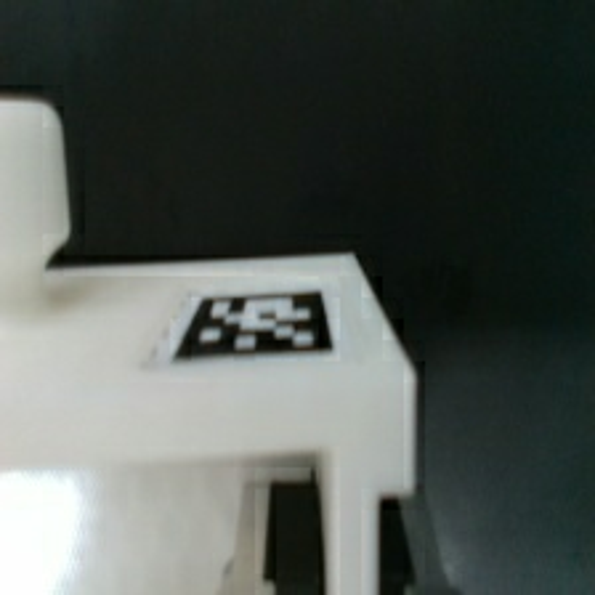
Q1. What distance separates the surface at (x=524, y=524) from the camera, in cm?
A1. ~9.5 cm

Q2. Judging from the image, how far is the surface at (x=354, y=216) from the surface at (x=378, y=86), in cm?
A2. ~1.5 cm

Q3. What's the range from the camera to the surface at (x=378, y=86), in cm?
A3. ~8.4 cm

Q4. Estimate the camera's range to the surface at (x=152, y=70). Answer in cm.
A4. ~8.4 cm

